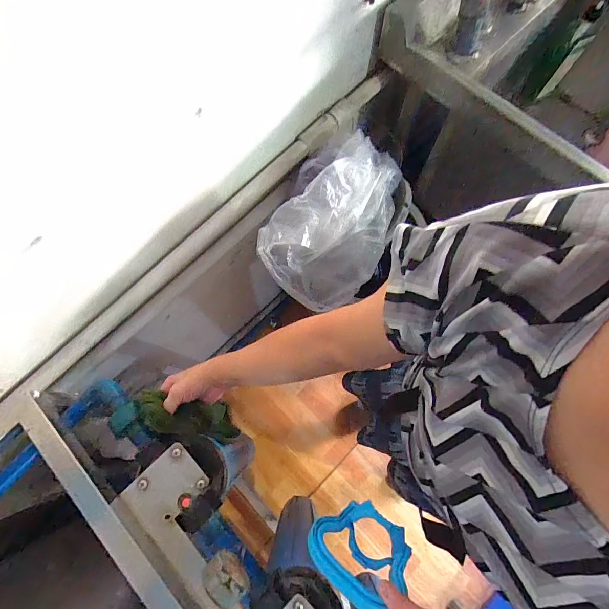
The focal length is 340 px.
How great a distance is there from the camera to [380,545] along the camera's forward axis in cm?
119.6

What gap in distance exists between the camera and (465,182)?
0.820m

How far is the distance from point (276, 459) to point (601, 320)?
1.278 m

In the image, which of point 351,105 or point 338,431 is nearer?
point 351,105

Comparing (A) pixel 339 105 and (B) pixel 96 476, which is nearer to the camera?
(B) pixel 96 476

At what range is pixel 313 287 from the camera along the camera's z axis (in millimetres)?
659

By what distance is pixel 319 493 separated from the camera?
49.71 inches

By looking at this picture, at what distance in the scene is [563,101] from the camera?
47.74 inches

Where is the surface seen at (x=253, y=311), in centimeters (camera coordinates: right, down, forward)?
(-20.2, 2.9, 135.0)

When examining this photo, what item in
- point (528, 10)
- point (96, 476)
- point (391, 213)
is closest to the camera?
point (96, 476)

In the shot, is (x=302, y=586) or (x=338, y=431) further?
(x=338, y=431)

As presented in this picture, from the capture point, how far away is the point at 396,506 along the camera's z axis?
4.027 ft

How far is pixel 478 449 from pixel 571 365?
0.356 feet

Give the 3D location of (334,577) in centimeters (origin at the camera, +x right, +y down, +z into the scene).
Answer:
(3.1, 28.0, 35.2)

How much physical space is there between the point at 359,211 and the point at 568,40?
944 millimetres

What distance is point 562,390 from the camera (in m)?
0.190

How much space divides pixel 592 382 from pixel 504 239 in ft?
0.294

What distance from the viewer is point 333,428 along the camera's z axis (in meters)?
1.351

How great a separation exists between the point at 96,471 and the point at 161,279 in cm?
35.6

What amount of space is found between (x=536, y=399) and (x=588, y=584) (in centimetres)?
12.1

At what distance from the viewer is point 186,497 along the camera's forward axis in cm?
46.5

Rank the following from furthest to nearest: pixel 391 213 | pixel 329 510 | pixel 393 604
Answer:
pixel 329 510 > pixel 391 213 > pixel 393 604

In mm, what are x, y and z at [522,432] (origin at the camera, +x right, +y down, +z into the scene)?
(141, 83, 221)
